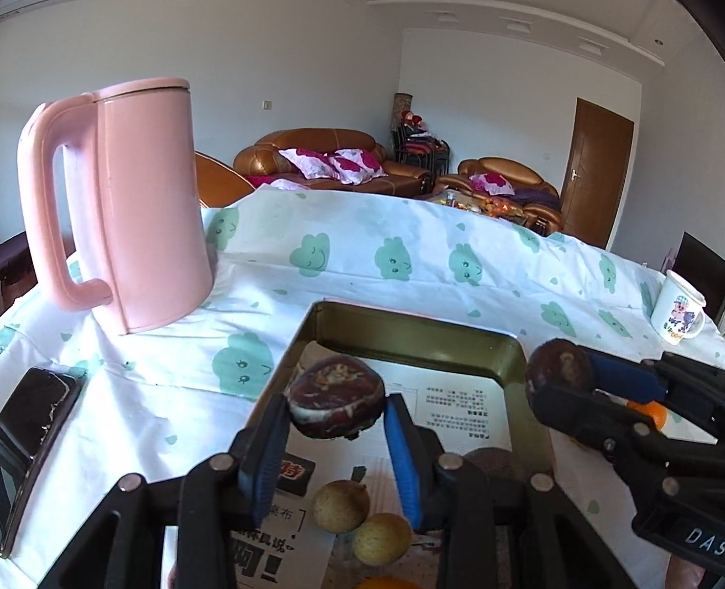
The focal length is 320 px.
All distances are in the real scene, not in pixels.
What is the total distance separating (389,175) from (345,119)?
97.7 cm

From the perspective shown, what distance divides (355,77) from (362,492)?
163.53 inches

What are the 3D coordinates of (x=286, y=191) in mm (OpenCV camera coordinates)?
(-95, -133, 378)

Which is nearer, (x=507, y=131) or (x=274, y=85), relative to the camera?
(x=274, y=85)

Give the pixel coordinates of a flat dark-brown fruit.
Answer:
(336, 397)

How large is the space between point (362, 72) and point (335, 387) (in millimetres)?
4264

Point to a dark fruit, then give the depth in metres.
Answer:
(490, 460), 0.117 metres

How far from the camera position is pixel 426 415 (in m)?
0.19

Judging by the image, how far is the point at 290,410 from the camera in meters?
0.10

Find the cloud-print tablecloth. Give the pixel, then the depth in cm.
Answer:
[395, 261], 37.1 cm

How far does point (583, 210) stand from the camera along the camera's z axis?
3.44 m

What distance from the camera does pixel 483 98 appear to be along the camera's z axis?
11.538 feet

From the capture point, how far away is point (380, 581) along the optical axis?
0.09 metres

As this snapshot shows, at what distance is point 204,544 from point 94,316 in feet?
0.98

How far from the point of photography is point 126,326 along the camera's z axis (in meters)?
0.22

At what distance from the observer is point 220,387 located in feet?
0.61

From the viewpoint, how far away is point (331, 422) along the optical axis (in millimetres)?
99

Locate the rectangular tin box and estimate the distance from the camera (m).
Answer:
(411, 330), 0.217 m

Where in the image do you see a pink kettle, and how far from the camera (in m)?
[140, 204], 0.192 m

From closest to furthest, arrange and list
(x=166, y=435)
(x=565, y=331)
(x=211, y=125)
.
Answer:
(x=166, y=435) < (x=565, y=331) < (x=211, y=125)

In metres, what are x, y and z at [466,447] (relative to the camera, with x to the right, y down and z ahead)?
(0.067, 0.093, 0.171)

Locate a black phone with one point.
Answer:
[20,450]

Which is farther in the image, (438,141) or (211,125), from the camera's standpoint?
(438,141)
